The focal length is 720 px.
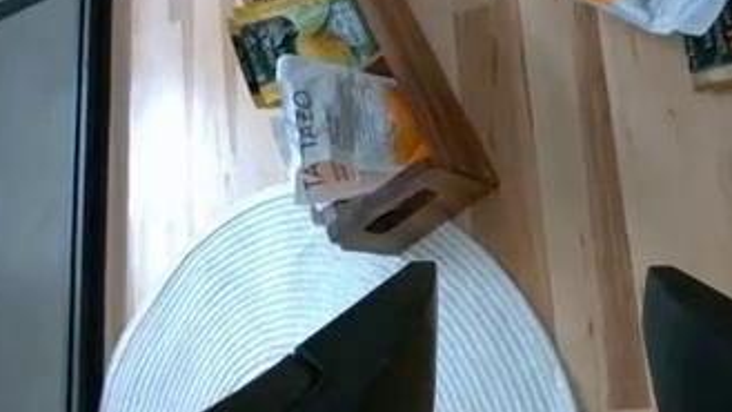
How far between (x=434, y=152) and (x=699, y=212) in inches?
5.26

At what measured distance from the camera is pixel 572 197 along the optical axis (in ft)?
1.200

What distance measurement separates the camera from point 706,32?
327 millimetres

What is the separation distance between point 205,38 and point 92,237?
6.89 inches

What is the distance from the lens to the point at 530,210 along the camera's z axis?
380 mm

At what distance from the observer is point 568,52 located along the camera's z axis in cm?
37.6

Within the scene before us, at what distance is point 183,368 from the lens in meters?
0.523

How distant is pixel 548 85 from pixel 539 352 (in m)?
0.143

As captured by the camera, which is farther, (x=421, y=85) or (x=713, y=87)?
(x=421, y=85)

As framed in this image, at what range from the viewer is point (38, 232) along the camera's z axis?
7.371 ft

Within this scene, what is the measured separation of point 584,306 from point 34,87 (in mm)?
2356

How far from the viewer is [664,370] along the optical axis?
3.62 inches

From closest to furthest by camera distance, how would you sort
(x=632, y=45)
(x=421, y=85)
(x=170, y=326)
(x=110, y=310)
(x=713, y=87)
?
(x=713, y=87) → (x=632, y=45) → (x=421, y=85) → (x=170, y=326) → (x=110, y=310)

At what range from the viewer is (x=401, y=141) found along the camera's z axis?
0.372 meters

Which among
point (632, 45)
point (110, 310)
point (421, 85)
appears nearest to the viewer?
point (632, 45)

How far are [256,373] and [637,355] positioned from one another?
24.9 centimetres

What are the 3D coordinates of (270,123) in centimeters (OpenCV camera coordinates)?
(-6.2, -5.6, 50.4)

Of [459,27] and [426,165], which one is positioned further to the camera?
[459,27]

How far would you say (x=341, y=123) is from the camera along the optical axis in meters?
0.359

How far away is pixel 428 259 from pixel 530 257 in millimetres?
64

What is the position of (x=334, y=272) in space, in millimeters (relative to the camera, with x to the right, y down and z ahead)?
(-17, 41, 454)

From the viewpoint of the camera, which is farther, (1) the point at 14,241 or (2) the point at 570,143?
(1) the point at 14,241

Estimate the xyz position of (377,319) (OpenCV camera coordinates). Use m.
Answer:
(0.002, 0.013, 0.085)
